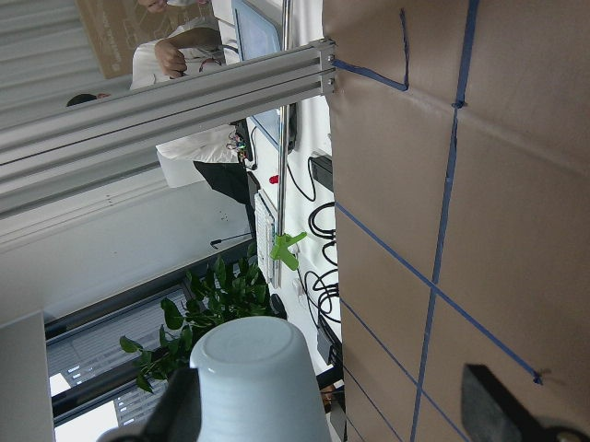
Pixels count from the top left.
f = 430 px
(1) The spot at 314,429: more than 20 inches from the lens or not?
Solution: No
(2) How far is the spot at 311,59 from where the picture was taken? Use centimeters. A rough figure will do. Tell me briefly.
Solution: From the lens, the spot at 311,59 is about 54 centimeters away.
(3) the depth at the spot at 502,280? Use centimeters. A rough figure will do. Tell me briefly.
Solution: In this image, the depth of the spot at 502,280 is roughly 44 centimeters.
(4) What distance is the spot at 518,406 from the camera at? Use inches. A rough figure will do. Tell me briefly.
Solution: Measured from the camera, the spot at 518,406 is 5 inches away.
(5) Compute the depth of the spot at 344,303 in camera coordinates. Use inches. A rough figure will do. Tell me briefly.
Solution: From the viewpoint of this photo, the spot at 344,303 is 34 inches away.
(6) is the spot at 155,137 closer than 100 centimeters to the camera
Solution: Yes
